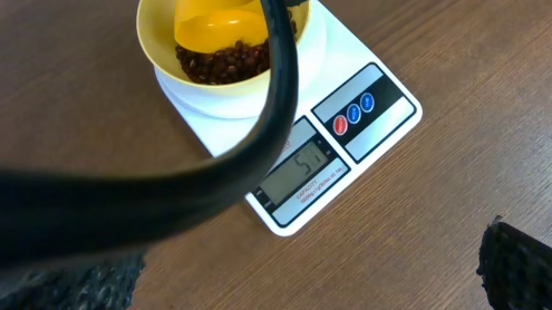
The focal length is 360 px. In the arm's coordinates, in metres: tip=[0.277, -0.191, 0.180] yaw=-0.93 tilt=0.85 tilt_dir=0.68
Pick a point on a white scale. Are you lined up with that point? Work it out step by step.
White scale: pixel (358, 113)
Where the gripper would land if it went straight down: (325, 251)
Error right in the image ≈ 0.026 m
Error up in the image ≈ 0.103 m
Image right, in the arm's axes = (cos(yaw), sin(yaw)) = (cos(-0.93), sin(-0.93)) = (0.598, -0.802)
Image up, in the arm's axes = (-sin(yaw), cos(yaw)) = (0.802, 0.598)
Move = error right × image right + error up × image up = 0.026 × (0.598, -0.802) + 0.103 × (0.802, 0.598) = (0.098, 0.041) m
Goal = tip + move = (0.277, -0.191) + (0.098, 0.041) = (0.375, -0.150) m
Length of the move = √(0.098² + 0.041²) = 0.106 m
Lined up (within 0.02 m)? 0.106 ≥ 0.02, so no
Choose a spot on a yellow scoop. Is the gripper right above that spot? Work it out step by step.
Yellow scoop: pixel (220, 19)
Where the gripper would land if it went straight down: (325, 251)
Error right in the image ≈ -0.065 m
Error up in the image ≈ 0.135 m
Image right, in the arm's axes = (cos(yaw), sin(yaw)) = (cos(-0.93), sin(-0.93)) = (0.598, -0.802)
Image up, in the arm's axes = (-sin(yaw), cos(yaw)) = (0.802, 0.598)
Move = error right × image right + error up × image up = -0.065 × (0.598, -0.802) + 0.135 × (0.802, 0.598) = (0.069, 0.133) m
Goal = tip + move = (0.277, -0.191) + (0.069, 0.133) = (0.346, -0.058) m
Length of the move = √(0.069² + 0.133²) = 0.150 m
Lined up (within 0.02 m)? 0.150 ≥ 0.02, so no
